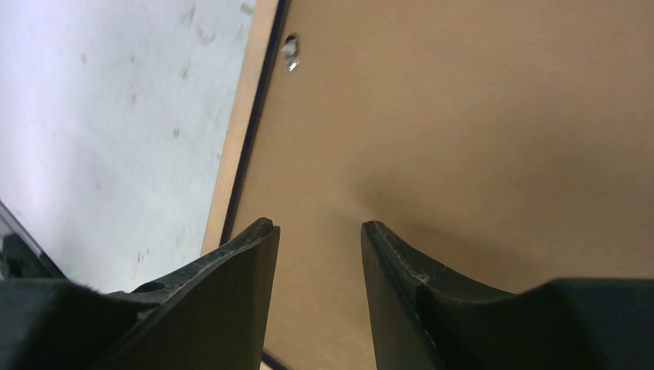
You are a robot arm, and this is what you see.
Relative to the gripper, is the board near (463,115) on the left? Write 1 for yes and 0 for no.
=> 0
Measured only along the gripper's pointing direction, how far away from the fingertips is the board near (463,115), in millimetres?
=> About 53 millimetres along the axis.
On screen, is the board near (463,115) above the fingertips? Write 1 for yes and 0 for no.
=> 1.
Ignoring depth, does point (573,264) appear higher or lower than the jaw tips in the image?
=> Point (573,264) is lower in the image.
